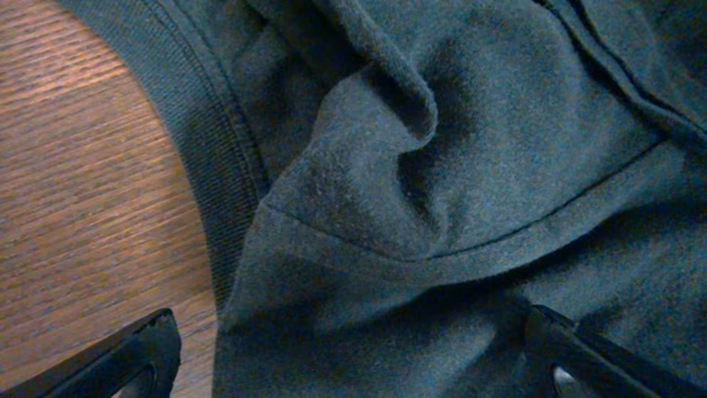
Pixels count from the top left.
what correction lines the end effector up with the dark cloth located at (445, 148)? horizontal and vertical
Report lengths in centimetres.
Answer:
2.6 centimetres to the right / 4.1 centimetres up
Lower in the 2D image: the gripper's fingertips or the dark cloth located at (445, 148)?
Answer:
the gripper's fingertips
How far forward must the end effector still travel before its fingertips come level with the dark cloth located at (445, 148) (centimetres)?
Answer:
roughly 2.5 centimetres
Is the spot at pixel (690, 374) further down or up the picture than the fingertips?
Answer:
down
